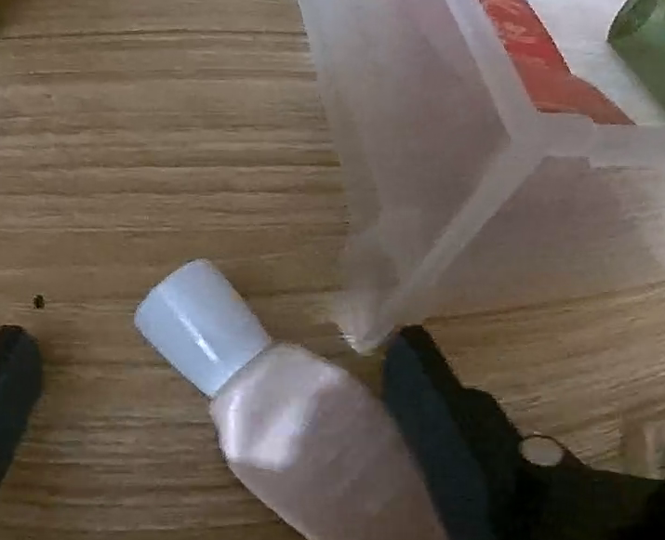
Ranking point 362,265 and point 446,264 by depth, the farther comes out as point 362,265.
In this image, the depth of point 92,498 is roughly 4 inches.
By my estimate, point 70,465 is 4 inches from the camera.
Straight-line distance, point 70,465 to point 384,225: 3 inches.
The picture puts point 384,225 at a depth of 5 inches.
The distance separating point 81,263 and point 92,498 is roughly 2 inches.
